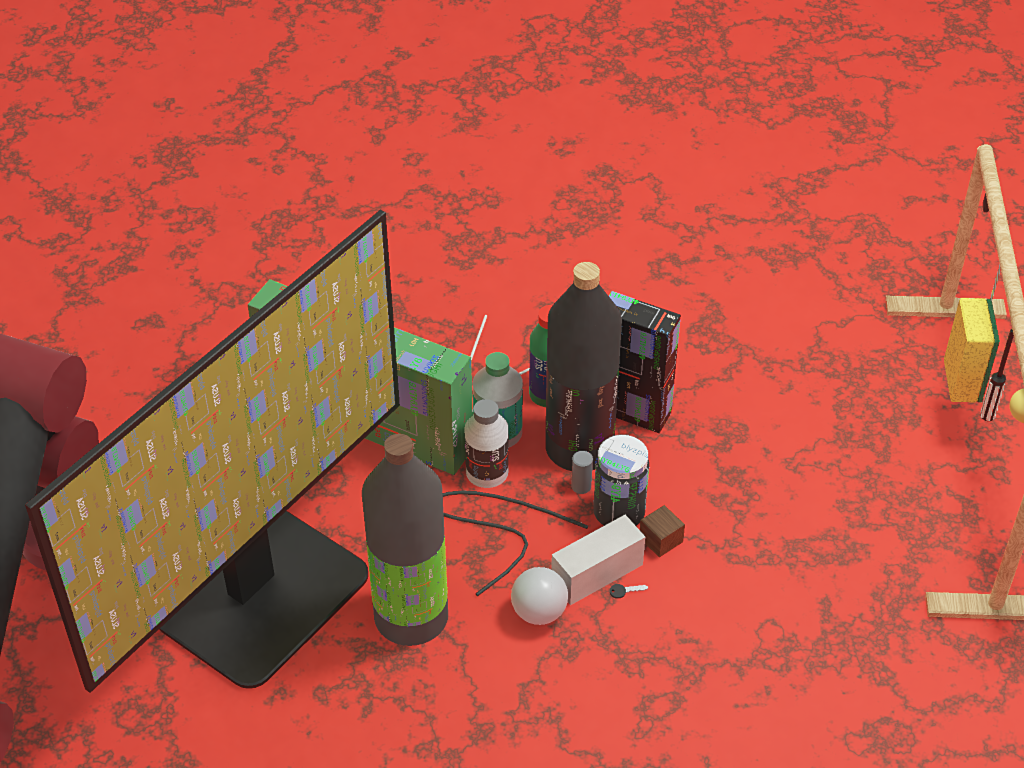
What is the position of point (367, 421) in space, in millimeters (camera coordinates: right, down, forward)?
(-172, 45, 2146)

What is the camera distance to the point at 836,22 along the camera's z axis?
2902 mm

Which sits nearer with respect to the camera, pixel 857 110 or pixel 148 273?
pixel 148 273

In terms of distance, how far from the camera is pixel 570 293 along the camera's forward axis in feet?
6.866

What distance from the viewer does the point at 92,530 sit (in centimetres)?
178.4

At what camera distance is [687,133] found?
2717 millimetres

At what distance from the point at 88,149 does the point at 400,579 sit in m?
1.030

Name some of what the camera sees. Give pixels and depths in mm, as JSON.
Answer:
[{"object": "cylinder", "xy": [582, 472], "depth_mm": 2217}, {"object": "screwdriver", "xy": [996, 386], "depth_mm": 2134}]

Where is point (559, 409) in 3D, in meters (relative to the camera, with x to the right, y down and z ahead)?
(0.058, 0.031, 2.201)

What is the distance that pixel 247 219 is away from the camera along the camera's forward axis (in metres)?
2.591

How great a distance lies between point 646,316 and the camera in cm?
220.1

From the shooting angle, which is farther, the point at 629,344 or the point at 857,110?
the point at 857,110

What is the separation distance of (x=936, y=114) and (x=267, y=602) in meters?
1.306

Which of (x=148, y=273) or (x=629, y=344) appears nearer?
(x=629, y=344)

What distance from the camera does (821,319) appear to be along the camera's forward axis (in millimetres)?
2454

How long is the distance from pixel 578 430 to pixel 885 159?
0.768 meters

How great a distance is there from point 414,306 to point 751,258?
48.0 centimetres

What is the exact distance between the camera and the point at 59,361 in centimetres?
197.3
